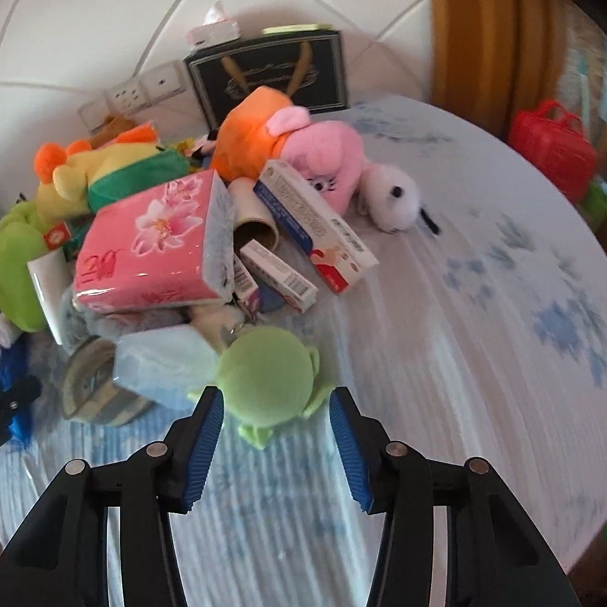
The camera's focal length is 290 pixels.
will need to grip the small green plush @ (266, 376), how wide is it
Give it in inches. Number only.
2.3
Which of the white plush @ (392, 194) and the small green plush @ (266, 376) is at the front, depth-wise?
small green plush
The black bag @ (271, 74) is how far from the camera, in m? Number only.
0.364
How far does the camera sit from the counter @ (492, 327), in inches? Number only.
7.7
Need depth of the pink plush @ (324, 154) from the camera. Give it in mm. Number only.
219
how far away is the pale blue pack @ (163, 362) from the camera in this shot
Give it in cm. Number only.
17.1
